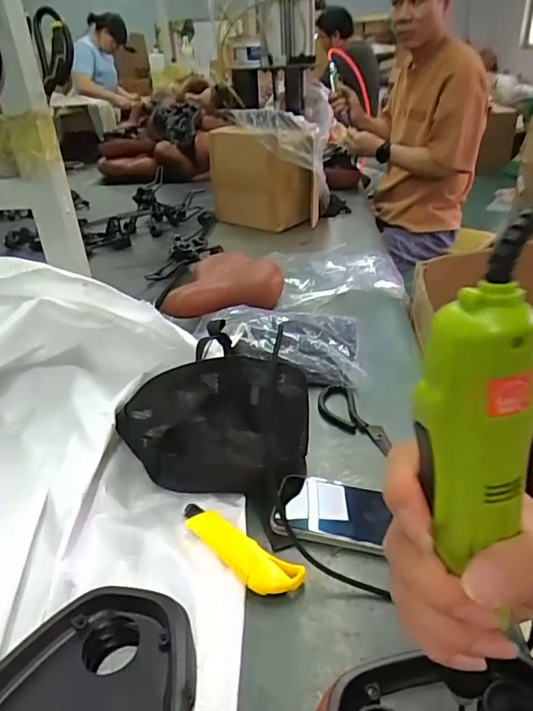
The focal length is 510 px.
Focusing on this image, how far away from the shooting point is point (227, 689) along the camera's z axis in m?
0.392

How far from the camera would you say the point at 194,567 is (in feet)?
1.601

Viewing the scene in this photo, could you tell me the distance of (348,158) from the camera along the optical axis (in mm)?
1730

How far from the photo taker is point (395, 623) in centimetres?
43.5

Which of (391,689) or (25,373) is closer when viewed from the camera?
(391,689)

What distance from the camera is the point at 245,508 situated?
557mm

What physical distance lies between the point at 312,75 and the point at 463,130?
1204 mm

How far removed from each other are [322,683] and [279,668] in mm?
36

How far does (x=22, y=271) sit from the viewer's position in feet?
2.147

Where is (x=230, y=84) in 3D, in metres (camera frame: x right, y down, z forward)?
(-0.157, -1.183, 2.223)

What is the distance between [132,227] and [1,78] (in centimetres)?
75.4

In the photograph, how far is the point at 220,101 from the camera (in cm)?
230.4

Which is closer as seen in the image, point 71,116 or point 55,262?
point 55,262

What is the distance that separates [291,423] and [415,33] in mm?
1514

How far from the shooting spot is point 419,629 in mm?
254

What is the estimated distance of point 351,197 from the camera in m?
1.626

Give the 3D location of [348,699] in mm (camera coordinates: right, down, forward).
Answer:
(56, 233, 346)

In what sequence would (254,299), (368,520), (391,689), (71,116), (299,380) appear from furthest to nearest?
(71,116)
(254,299)
(299,380)
(368,520)
(391,689)

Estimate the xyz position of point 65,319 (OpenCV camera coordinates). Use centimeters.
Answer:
(-25.8, -4.6, 65.3)

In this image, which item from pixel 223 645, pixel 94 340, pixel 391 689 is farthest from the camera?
pixel 94 340

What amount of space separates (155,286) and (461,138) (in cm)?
108.0

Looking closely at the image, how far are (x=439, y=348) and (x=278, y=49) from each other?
2164 millimetres

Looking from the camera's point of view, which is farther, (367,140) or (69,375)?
(367,140)
